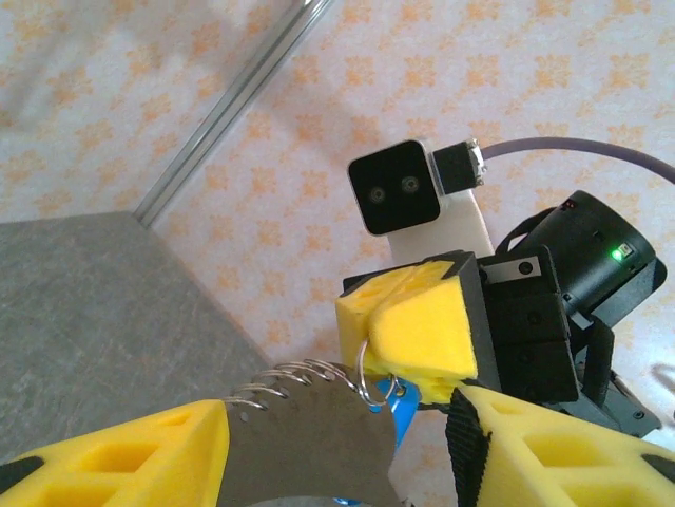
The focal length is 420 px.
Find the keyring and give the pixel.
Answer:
(301,372)

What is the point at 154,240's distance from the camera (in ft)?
2.504

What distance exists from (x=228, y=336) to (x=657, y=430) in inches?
23.79

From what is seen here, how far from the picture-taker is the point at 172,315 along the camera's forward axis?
66.1cm

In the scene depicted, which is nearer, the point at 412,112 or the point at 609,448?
the point at 609,448

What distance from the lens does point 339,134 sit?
2.270 ft

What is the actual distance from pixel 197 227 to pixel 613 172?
2.287 ft

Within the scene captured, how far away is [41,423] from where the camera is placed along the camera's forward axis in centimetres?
41.5

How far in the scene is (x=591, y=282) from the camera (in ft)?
0.759

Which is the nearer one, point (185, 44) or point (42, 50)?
point (42, 50)

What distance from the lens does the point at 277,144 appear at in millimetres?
723

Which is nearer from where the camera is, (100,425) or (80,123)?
(100,425)

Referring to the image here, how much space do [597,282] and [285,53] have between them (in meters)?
0.609

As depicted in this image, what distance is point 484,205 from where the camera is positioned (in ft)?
2.128

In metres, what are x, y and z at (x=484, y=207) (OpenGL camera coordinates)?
(0.239, 0.074, -0.649)

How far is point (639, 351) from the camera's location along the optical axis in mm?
623

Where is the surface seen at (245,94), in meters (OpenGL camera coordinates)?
(-0.148, 0.271, -0.700)

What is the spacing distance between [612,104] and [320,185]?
0.446 meters
